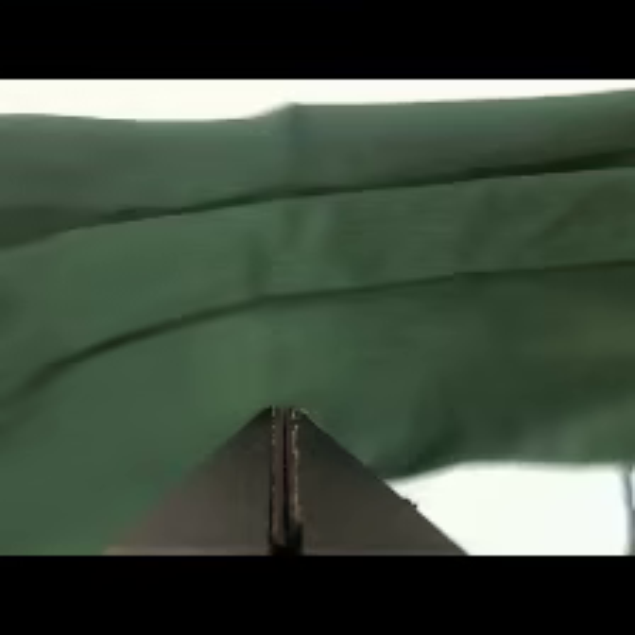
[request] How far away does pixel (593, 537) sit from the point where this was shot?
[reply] about 532 mm
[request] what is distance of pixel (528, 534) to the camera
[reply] about 466 mm
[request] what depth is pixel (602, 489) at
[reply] about 533 mm
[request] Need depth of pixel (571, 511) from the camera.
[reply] about 503 mm
